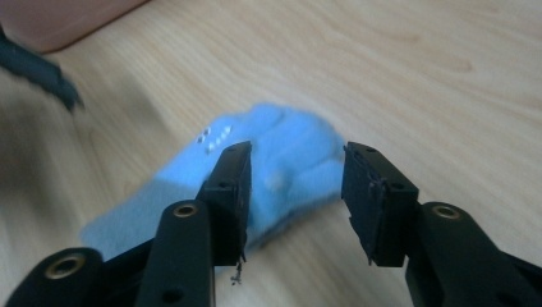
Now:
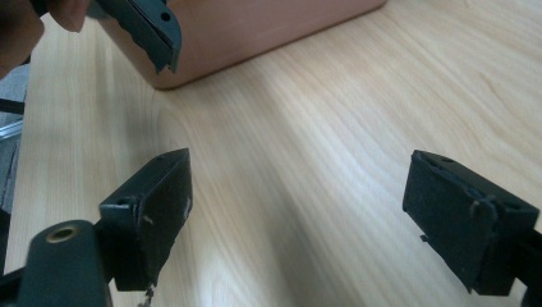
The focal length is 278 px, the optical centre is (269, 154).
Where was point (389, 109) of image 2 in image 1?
[255, 27]
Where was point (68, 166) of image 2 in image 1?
out of view
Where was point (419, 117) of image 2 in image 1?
[279, 27]
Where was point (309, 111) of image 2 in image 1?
[190, 42]
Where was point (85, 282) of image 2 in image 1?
on the gripper
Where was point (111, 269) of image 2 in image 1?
on the gripper
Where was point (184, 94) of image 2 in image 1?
[72, 52]
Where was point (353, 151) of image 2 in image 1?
[229, 64]
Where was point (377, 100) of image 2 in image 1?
[245, 22]
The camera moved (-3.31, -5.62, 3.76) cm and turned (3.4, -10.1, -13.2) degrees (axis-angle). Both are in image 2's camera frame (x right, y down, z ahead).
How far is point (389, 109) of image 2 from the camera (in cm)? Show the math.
Same point in image 1: (255, 27)
Lens distortion: small
With the camera's turn undone = (255, 27) rotated by (-3.4, 10.1, 13.2) degrees = (331, 50)
Shift in y = 50 - 109 = -59 px
Pixels from centre = 50 - 154 = -104 px
Depth = (focal length · move down - pixels from centre · move ahead) / shift = (278 · (-5.62) - (-104) · 3.76) / (-59) = (-1562.36 - (-391.04)) / (-59) = -1171.32 / (-59) = 19.9 cm
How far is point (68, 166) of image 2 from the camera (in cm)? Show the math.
Same point in image 1: out of view, so can't triangulate
Depth by eye ≈ 21.3 cm
